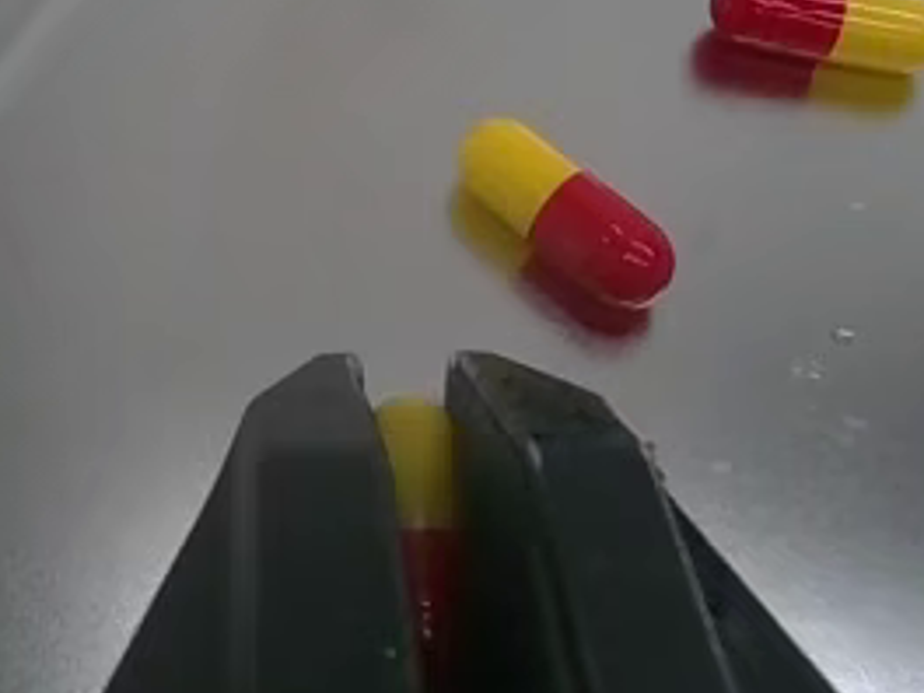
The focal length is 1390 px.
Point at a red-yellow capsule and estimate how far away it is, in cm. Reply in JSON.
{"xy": [582, 229], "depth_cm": 11.0}
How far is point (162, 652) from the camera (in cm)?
7.3
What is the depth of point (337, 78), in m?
0.124
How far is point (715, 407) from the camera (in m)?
0.107
